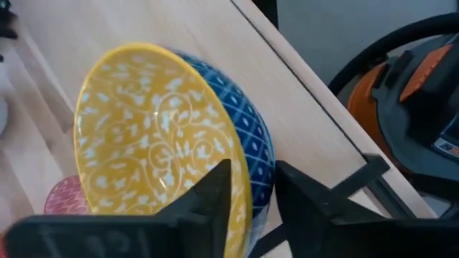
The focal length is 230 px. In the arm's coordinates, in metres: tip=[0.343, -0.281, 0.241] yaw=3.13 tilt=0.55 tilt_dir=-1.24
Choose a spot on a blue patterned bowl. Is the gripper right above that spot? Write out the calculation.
Blue patterned bowl: at (255, 136)
Where the gripper would land: (255, 169)
Offset right in the image ≈ 0.001 m
Offset up in the image ≈ 0.015 m
Image right, in the arm's axes = (cos(yaw), sin(yaw)) = (cos(3.13), sin(3.13)) = (-1.000, 0.012)
Image up, in the arm's axes = (-sin(yaw), cos(yaw)) = (-0.012, -1.000)
Move = offset right * image right + offset up * image up = 0.001 * (-1.000, 0.012) + 0.015 * (-0.012, -1.000) = (-0.001, -0.015) m
Target = tip + move = (0.343, -0.281) + (-0.001, -0.015) = (0.342, -0.296) m
Distance to move = sqrt((-0.001)^2 + (-0.015)^2) = 0.015 m
Lined up (within 0.02 m)? 0.015 < 0.02, so yes
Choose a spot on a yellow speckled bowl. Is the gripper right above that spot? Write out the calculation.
Yellow speckled bowl: at (155, 136)
Where the gripper would land: (255, 169)
Offset right in the image ≈ -0.078 m
Offset up in the image ≈ 0.023 m
Image right, in the arm's axes = (cos(yaw), sin(yaw)) = (cos(3.13), sin(3.13)) = (-1.000, 0.012)
Image up, in the arm's axes = (-sin(yaw), cos(yaw)) = (-0.012, -1.000)
Move = offset right * image right + offset up * image up = -0.078 * (-1.000, 0.012) + 0.023 * (-0.012, -1.000) = (0.078, -0.024) m
Target = tip + move = (0.343, -0.281) + (0.078, -0.024) = (0.421, -0.305) m
Distance to move = sqrt(0.078^2 + (-0.024)^2) = 0.082 m
Lined up (within 0.02 m)? 0.082 >= 0.02, so no
